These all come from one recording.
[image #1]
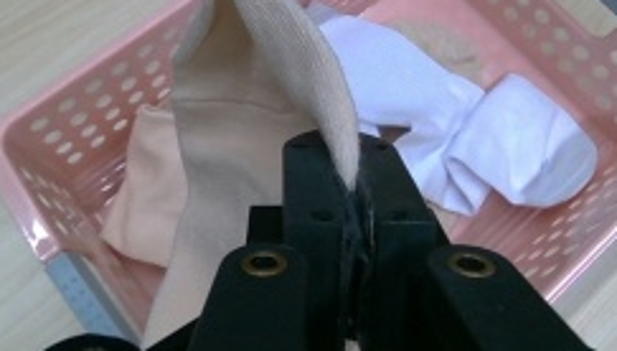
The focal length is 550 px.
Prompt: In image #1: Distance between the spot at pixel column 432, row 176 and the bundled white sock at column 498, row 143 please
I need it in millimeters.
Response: Approximately 47 mm

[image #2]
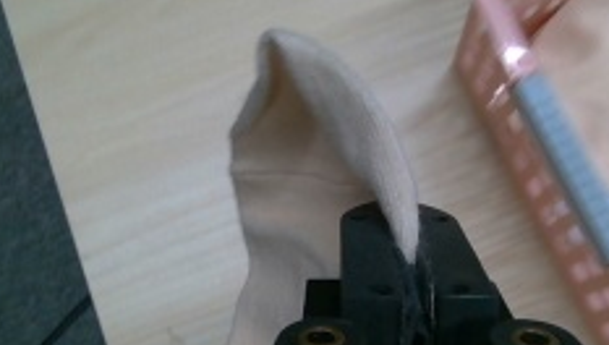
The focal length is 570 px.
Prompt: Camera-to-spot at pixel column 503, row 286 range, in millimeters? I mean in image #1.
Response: Approximately 70 mm

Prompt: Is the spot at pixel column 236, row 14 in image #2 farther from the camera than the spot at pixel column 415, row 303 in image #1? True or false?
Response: True

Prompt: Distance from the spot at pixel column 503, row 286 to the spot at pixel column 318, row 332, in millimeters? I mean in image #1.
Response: Approximately 28 mm

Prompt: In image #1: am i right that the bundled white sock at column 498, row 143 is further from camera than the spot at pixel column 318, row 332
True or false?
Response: True

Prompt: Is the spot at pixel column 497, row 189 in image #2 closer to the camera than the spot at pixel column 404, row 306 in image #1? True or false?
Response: False

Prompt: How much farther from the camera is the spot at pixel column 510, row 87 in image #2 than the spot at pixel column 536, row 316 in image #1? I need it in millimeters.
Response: 163 mm

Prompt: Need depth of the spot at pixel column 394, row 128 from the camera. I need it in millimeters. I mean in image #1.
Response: Approximately 299 mm

